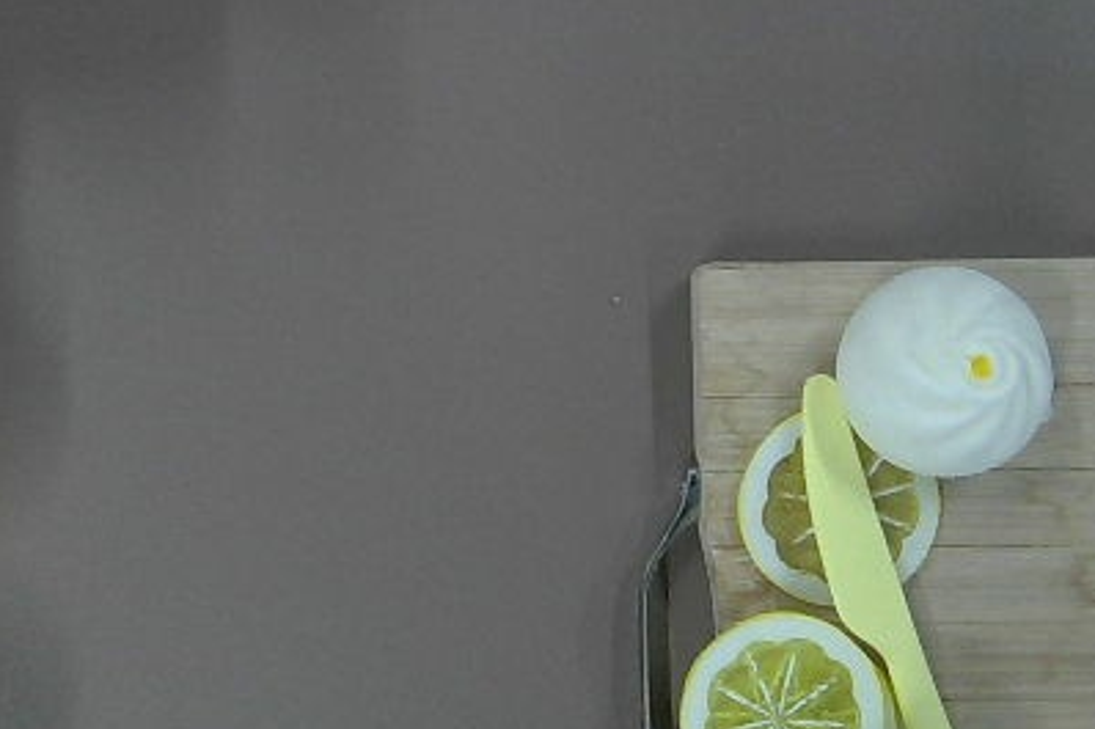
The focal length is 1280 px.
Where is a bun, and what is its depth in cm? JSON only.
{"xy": [945, 370], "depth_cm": 34.3}
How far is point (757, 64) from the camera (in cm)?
40.5
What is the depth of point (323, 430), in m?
0.40
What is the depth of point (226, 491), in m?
0.40
